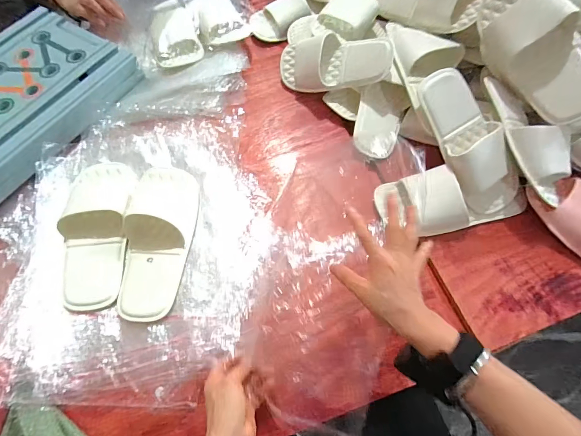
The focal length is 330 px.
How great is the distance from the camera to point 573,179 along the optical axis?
0.515 meters

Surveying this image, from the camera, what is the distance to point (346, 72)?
0.590 m

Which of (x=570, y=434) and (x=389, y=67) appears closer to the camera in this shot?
(x=570, y=434)

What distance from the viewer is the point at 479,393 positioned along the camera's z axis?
30.3 centimetres

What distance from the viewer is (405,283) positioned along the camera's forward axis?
0.365 metres

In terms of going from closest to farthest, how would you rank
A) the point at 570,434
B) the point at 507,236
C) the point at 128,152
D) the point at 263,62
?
the point at 570,434 < the point at 507,236 < the point at 128,152 < the point at 263,62

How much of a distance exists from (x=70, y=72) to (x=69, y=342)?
486 mm

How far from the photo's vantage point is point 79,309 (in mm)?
475

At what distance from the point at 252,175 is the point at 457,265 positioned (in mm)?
366

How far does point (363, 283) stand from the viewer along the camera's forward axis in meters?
0.378

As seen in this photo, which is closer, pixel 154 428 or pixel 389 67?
pixel 154 428

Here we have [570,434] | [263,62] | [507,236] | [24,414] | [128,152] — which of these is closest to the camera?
[570,434]

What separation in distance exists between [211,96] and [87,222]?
317 mm

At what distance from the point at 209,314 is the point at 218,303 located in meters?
0.019

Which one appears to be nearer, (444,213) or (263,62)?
(444,213)

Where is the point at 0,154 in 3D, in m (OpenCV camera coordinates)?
(-0.479, -0.104, 0.535)

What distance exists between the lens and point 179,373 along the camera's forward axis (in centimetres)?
45.4

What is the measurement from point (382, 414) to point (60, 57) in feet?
2.687

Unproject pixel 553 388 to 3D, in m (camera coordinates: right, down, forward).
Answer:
(0.672, 0.436, 0.849)

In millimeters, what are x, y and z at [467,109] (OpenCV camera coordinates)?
(276, -170, 519)

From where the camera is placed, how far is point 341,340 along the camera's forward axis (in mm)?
470

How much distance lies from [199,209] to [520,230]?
0.524 meters

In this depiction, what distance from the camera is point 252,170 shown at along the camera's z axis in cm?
58.6
